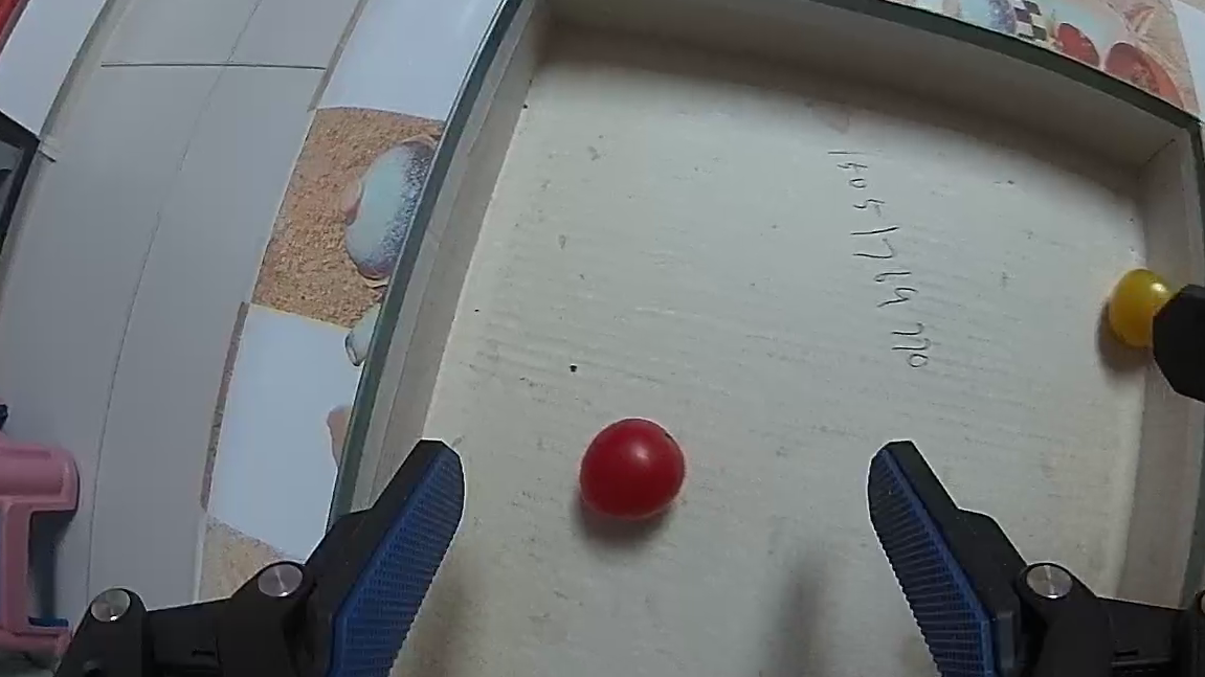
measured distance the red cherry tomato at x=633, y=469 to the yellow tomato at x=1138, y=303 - 146 millimeters
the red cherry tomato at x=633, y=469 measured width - 24 millimeters
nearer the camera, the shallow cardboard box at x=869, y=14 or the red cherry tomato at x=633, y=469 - the red cherry tomato
